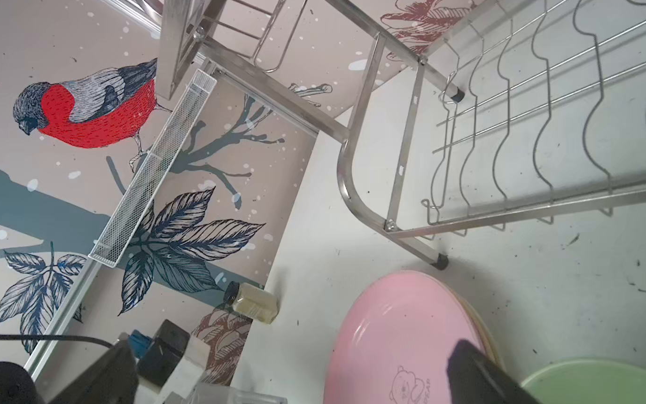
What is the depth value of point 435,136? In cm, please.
Maybe 46.6 centimetres.
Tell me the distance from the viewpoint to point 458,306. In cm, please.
The camera is 27.5 centimetres from point 458,306.
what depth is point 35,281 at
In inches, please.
Approximately 23.7 inches.
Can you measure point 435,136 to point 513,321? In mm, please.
It comes to 254 millimetres.
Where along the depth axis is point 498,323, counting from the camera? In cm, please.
Depth: 29.7 centimetres.
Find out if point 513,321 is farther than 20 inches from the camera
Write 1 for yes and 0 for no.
0
